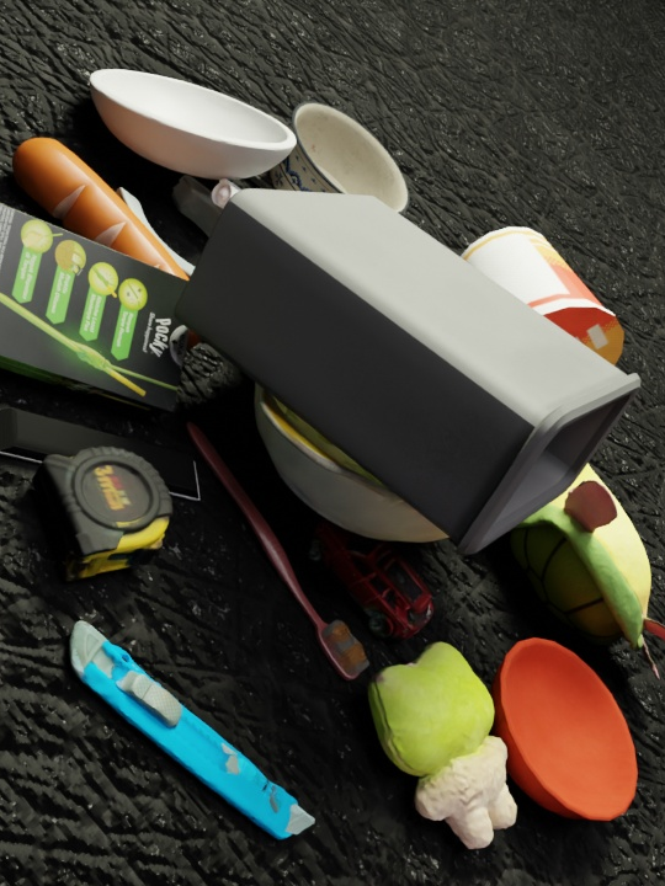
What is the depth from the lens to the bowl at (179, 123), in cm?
81.2
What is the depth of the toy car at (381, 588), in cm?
70.2
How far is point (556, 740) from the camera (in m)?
0.71
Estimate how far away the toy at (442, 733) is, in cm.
65.3
